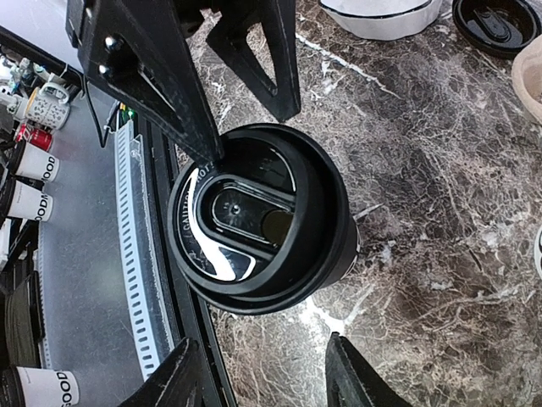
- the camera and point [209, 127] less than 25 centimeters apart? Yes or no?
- Yes
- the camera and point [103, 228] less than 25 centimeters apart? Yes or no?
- No
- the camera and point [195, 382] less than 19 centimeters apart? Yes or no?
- Yes
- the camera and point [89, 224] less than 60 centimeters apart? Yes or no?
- Yes
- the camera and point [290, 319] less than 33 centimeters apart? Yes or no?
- Yes
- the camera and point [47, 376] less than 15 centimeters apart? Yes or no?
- No
